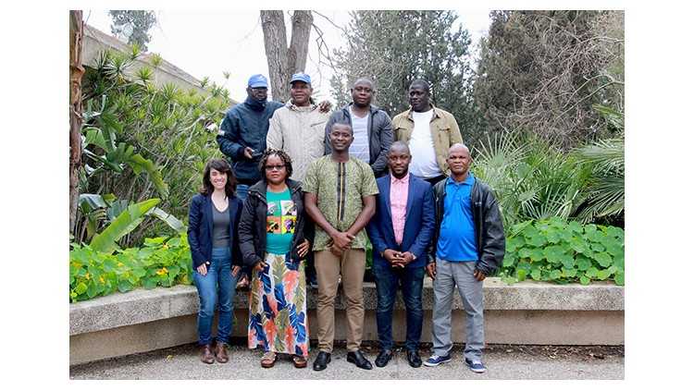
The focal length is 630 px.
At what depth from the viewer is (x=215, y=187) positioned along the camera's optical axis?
498cm

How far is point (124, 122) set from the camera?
9.45 metres

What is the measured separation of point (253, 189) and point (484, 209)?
180 centimetres

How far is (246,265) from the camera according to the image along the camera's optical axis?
493 centimetres

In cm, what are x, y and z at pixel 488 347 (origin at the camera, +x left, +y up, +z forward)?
(-124, -133, 552)

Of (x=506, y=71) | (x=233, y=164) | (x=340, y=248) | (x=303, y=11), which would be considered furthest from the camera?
(x=506, y=71)

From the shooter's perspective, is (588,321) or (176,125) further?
(176,125)

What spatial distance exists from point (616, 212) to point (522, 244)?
4.66 feet

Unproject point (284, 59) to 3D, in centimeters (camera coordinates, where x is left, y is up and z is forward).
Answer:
(89, 194, 897)

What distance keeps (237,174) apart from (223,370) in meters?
1.71

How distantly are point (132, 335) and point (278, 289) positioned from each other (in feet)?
4.53

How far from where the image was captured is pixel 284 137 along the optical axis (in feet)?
17.5

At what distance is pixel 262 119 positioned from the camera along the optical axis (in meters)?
5.70

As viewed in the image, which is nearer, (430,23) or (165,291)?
(165,291)

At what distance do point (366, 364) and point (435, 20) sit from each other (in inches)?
898

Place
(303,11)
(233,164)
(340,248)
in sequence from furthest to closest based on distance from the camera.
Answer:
(303,11) > (233,164) > (340,248)

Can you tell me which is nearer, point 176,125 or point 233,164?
point 233,164

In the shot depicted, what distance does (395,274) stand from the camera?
4.96 metres

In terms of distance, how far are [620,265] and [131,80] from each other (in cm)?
734

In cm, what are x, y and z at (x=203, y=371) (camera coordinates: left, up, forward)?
(113, -138, 493)

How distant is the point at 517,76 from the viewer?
22828 millimetres

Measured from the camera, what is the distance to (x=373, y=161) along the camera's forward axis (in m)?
5.31

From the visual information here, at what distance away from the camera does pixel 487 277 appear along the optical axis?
586 centimetres
